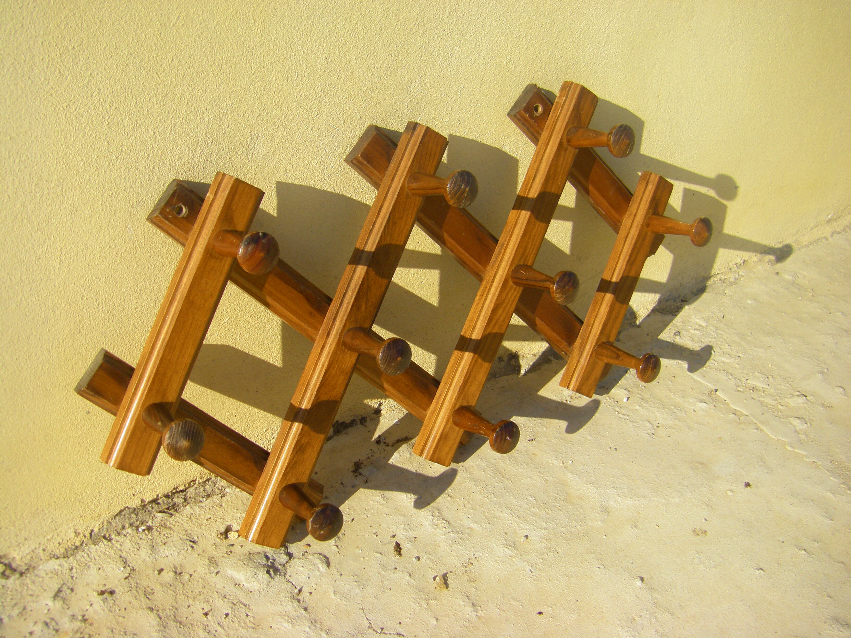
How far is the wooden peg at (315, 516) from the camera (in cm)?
68.3
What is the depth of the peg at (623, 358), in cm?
83.3
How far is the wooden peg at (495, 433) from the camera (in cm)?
75.8
